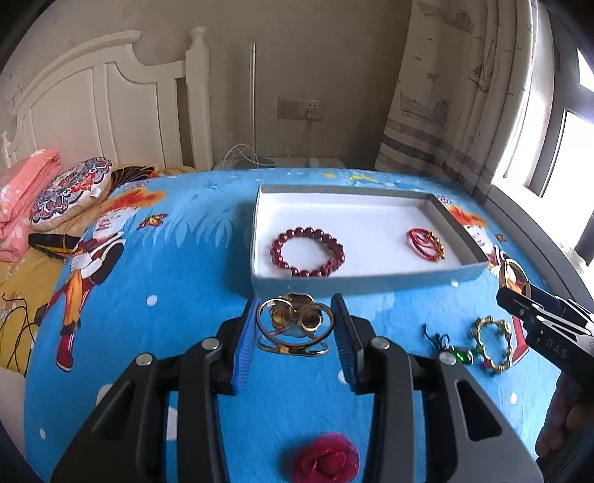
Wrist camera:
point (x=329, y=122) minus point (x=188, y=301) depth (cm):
62
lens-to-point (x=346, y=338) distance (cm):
8
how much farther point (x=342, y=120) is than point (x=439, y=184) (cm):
35
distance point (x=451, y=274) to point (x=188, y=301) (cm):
28
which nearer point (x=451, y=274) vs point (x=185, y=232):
point (x=451, y=274)
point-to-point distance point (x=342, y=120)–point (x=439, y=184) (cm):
52
